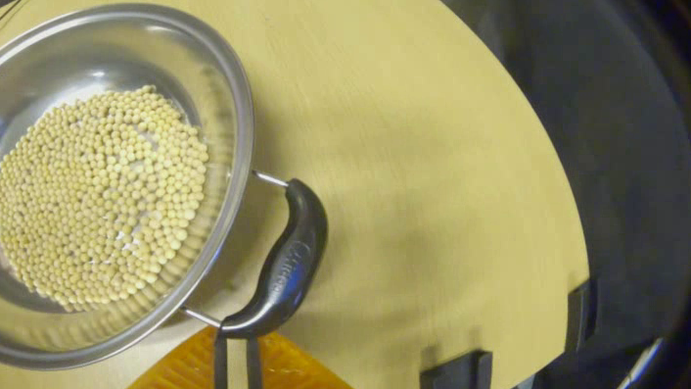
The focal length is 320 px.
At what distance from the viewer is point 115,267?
161 millimetres

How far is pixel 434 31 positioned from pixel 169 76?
30.8 cm

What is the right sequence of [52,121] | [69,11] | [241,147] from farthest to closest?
[69,11] → [52,121] → [241,147]

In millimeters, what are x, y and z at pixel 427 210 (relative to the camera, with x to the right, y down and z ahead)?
(63, 13, 235)

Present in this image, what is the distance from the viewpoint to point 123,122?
7.62 inches

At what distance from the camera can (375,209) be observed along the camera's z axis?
0.223 meters

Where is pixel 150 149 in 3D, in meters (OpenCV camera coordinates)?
(-0.139, -0.039, 0.194)

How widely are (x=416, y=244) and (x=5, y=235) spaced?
328mm

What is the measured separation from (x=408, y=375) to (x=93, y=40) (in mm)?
384

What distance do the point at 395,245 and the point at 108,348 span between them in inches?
7.42

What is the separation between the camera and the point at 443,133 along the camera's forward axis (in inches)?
10.49

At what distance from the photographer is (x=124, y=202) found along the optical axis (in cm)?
17.8

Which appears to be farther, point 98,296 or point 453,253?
point 453,253

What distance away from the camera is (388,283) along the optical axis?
20.7 centimetres

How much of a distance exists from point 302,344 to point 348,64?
0.261 metres

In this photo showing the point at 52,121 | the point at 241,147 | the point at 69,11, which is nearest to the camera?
the point at 241,147

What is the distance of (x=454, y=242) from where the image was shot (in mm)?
233

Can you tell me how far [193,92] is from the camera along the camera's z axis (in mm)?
196

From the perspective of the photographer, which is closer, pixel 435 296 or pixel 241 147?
pixel 241 147

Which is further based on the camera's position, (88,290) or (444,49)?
(444,49)

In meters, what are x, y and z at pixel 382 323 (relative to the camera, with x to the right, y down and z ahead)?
(0.031, 0.097, 0.198)

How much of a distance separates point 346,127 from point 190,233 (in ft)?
0.480

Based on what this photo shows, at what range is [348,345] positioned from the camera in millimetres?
187
